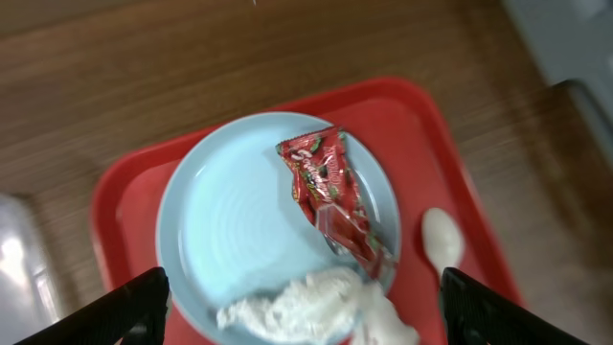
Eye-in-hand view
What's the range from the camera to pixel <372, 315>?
0.217 m
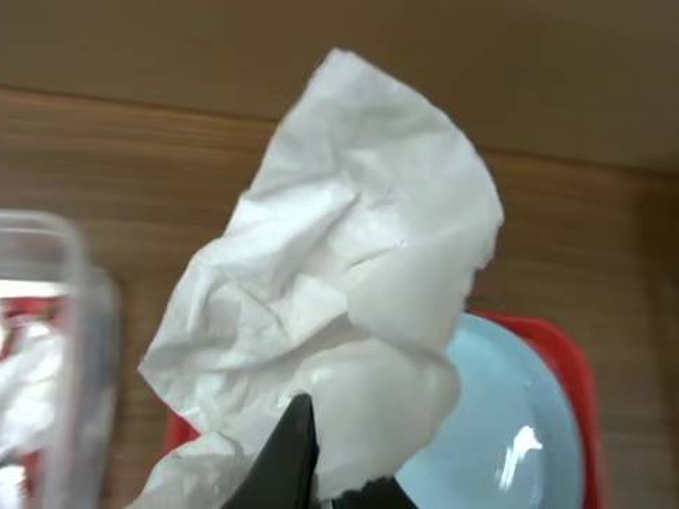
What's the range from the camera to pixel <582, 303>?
0.385 m
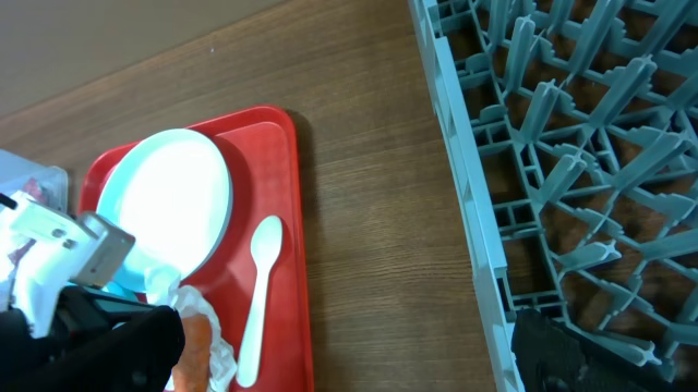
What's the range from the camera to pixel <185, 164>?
0.411 m
